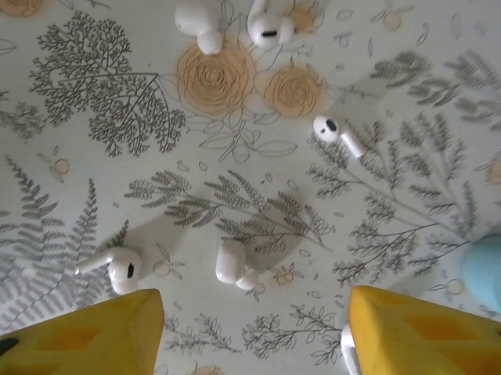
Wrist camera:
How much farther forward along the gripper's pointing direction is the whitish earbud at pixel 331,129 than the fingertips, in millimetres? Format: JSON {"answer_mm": 74}
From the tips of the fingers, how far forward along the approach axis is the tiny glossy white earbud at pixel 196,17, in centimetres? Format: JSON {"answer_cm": 9.8}
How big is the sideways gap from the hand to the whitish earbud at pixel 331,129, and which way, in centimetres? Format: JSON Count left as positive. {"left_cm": -3.7}
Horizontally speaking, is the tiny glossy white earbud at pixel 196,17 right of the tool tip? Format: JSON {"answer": false}
